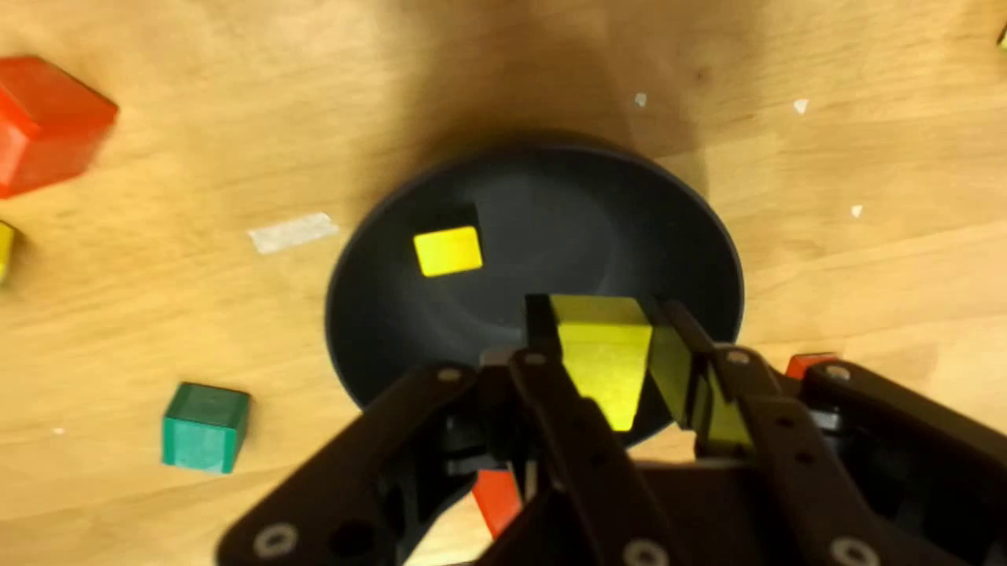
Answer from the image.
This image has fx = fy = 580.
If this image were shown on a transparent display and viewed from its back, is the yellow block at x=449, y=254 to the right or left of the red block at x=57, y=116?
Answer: left
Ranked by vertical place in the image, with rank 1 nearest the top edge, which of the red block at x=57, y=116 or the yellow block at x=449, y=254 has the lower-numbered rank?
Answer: the red block
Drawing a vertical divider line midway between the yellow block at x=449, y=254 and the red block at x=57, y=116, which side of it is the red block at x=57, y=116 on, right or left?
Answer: left
